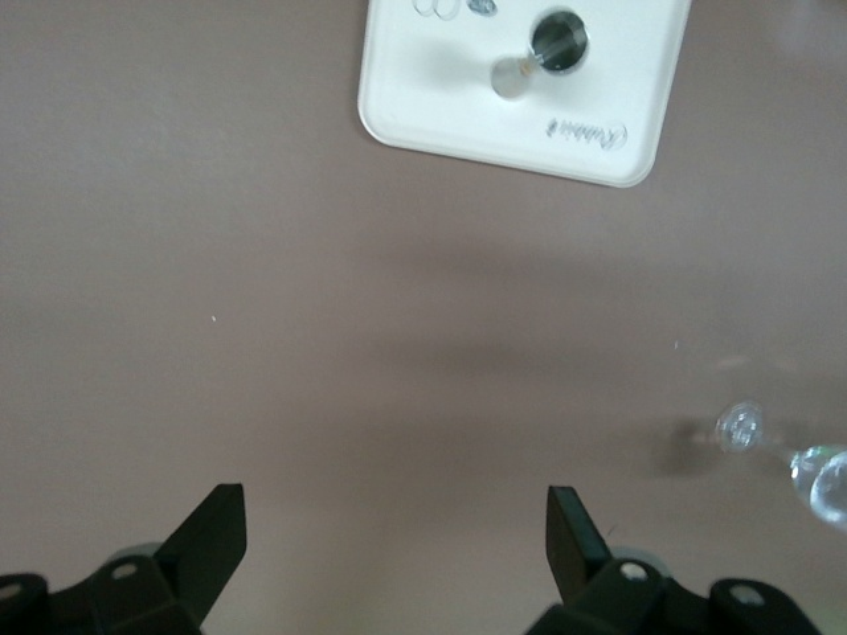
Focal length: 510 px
After a 4 inches push forward along its pointing axis, is the end effector still shy of the hourglass at <541, 50>?
[A] Yes [B] No
Answer:
[A]
Test item: indicate whether the hourglass at <541, 50> is located left or right of the gripper.
[A] left [B] right
Answer:
[B]
